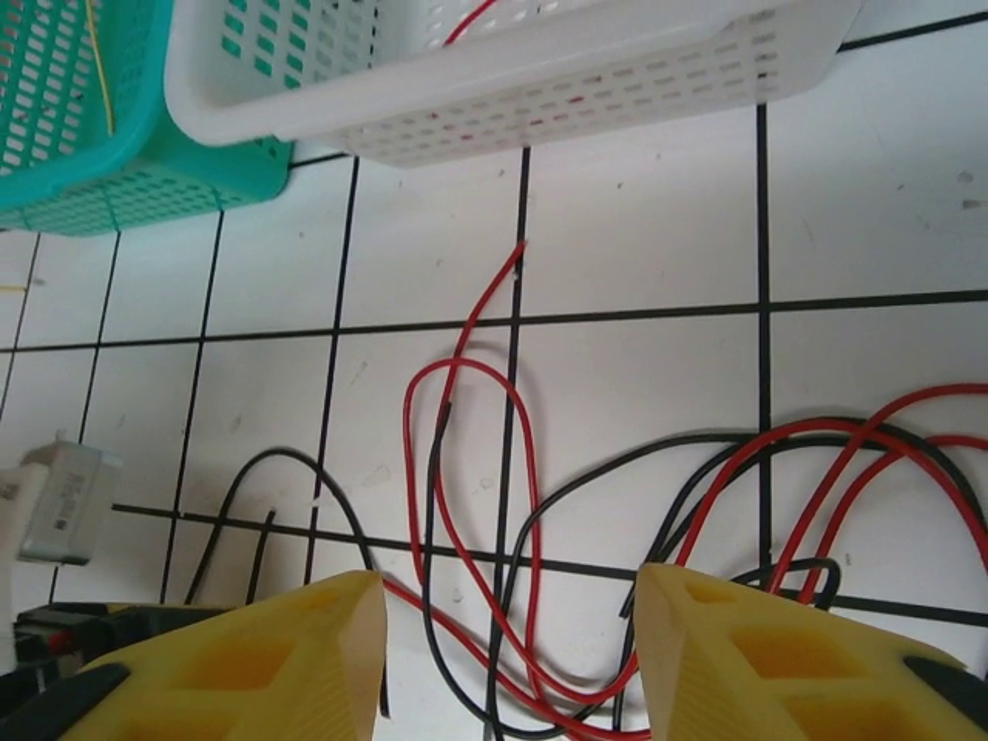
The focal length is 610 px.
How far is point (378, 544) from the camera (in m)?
0.275
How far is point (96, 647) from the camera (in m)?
0.207
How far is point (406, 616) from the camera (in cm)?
26.2
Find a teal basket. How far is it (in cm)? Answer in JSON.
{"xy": [73, 178], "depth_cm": 25.5}
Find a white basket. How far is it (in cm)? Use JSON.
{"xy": [355, 76], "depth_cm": 18.8}
